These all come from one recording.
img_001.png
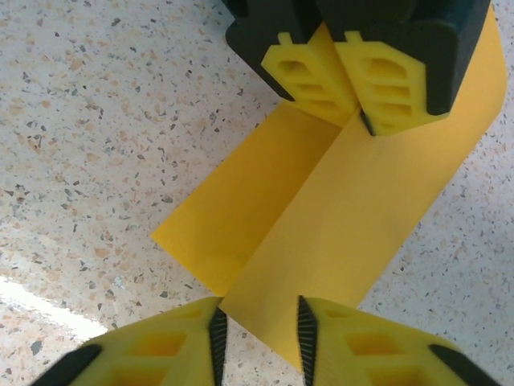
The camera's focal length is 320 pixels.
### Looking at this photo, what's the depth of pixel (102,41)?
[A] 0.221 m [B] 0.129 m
B

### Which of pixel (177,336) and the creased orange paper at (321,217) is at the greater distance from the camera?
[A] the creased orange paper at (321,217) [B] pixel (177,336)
A

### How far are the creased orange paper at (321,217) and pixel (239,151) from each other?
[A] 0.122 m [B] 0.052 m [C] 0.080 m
B

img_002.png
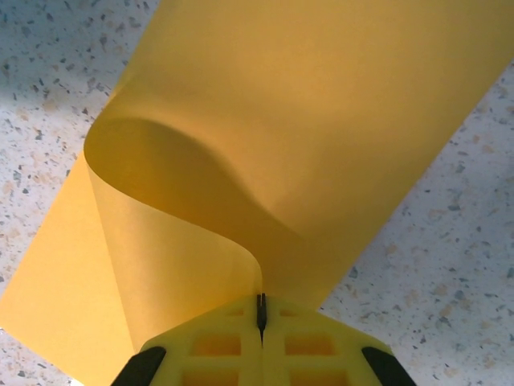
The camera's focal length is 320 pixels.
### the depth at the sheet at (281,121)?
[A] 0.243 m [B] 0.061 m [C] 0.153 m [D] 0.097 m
D

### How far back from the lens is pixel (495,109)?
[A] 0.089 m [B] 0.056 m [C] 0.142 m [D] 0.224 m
A

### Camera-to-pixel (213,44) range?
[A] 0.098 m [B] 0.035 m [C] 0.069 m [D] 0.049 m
A

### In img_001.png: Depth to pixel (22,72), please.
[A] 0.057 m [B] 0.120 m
B

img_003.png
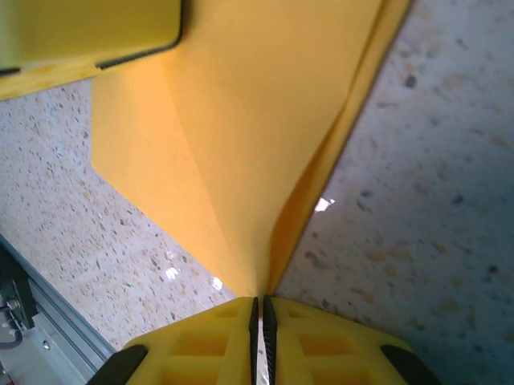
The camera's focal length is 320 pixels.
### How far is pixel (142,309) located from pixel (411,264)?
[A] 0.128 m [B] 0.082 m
A

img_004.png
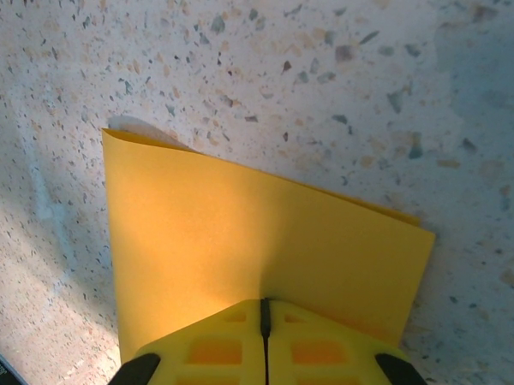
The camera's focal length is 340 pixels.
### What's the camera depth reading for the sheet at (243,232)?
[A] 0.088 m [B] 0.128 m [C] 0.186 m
A

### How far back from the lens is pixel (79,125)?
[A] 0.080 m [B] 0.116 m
B

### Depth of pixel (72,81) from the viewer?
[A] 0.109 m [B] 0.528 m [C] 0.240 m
A

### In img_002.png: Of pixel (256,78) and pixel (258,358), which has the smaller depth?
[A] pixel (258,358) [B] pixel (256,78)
A

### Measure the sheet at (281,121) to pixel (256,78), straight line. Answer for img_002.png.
0.015 m

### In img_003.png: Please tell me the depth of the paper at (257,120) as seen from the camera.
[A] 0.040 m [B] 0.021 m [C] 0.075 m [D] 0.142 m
C

